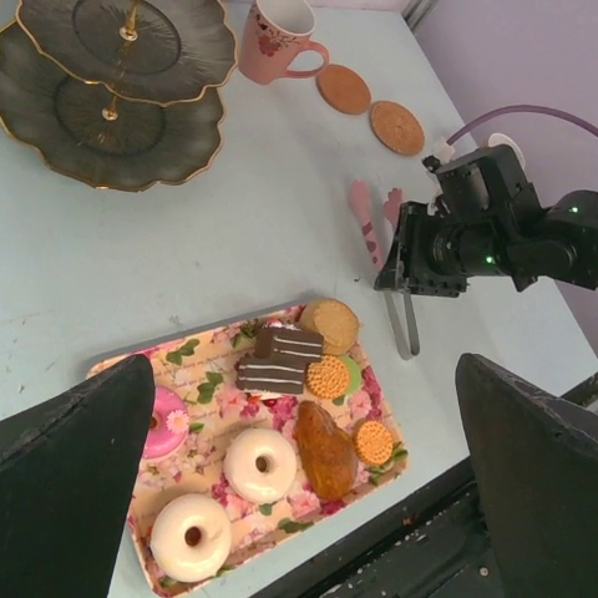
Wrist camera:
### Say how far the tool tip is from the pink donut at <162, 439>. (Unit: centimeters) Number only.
35.4

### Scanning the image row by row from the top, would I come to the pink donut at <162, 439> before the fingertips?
no

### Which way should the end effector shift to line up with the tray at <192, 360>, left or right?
left

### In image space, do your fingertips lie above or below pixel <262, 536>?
above

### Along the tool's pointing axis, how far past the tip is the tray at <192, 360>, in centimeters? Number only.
21.2

